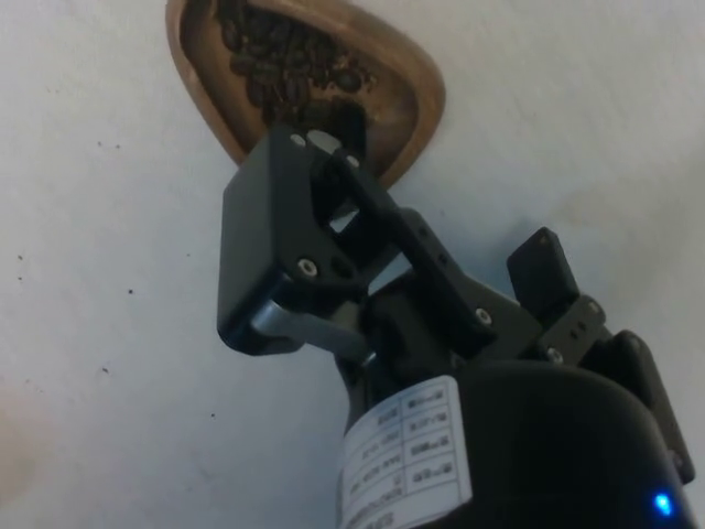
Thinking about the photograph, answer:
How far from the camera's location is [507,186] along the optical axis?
273 mm

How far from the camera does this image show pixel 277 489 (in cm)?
38.0

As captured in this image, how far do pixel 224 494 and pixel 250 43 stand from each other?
255 mm

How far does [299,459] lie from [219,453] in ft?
0.140

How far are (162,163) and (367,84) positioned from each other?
86 mm

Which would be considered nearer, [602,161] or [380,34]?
[380,34]

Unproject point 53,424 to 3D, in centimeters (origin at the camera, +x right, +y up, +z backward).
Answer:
(-15.3, -7.6, -34.4)

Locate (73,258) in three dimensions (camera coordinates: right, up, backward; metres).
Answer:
(-0.119, 0.008, -0.286)

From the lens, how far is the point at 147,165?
0.864ft

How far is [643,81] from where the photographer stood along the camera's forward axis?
9.83 inches

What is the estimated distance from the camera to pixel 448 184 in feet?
0.892

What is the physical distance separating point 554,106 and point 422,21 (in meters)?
0.060

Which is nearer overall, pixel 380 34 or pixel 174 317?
pixel 380 34

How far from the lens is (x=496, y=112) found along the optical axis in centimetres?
25.5

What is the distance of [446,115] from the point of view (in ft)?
0.837

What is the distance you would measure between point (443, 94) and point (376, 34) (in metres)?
0.031

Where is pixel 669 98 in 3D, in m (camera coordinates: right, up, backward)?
(0.118, 0.067, -0.254)

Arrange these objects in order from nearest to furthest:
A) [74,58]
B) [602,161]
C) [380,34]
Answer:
[380,34], [74,58], [602,161]

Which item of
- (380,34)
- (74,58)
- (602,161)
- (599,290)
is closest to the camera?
(380,34)

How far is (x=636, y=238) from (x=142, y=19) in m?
0.214

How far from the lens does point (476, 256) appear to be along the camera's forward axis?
0.293 metres

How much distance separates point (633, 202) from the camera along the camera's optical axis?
0.915 ft

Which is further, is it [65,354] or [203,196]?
[65,354]
